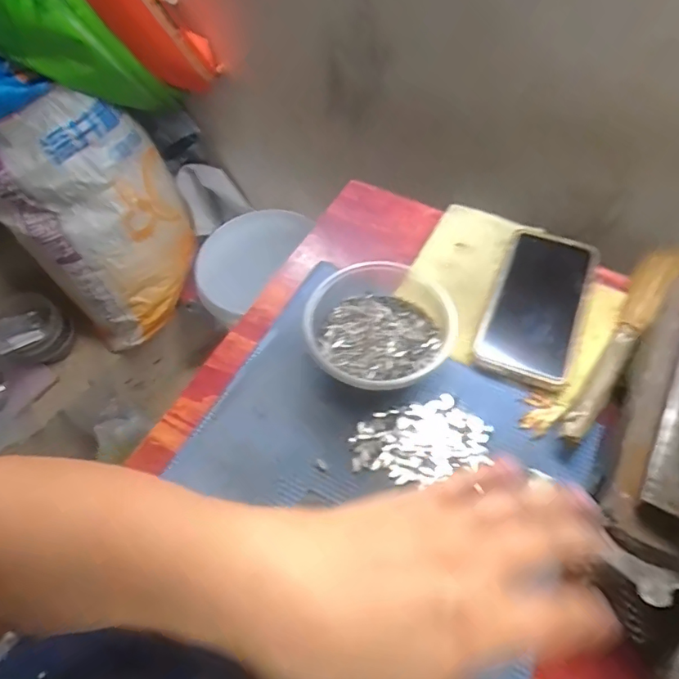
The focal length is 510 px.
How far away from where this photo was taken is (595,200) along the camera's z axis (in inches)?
24.25

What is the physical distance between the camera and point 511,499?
23.2 cm

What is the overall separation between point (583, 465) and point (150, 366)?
3.236ft

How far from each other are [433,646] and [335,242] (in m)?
0.392

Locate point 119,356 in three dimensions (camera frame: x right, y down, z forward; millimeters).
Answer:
(-461, 35, 1080)

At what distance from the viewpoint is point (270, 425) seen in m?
0.404

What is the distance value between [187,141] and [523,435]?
3.344ft

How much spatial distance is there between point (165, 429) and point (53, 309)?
778 mm

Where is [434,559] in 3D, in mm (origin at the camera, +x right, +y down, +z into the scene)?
(38, 88, 206)

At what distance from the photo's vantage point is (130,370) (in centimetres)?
112.6

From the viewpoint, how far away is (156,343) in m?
1.126

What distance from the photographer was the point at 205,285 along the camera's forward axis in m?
1.109

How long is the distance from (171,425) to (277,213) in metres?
0.800

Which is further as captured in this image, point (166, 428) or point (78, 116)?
point (78, 116)

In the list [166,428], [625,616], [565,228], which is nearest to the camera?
[625,616]

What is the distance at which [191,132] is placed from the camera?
1121mm

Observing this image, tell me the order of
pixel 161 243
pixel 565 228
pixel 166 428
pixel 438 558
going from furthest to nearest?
pixel 161 243 → pixel 565 228 → pixel 166 428 → pixel 438 558

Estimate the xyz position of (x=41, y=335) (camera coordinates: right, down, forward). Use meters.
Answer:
(-0.589, -0.007, 1.015)

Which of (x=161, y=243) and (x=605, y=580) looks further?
(x=161, y=243)

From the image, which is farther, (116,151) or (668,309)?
(116,151)

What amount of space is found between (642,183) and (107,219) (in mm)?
825

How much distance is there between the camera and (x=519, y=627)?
19.7 centimetres

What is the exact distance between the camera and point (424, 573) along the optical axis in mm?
200
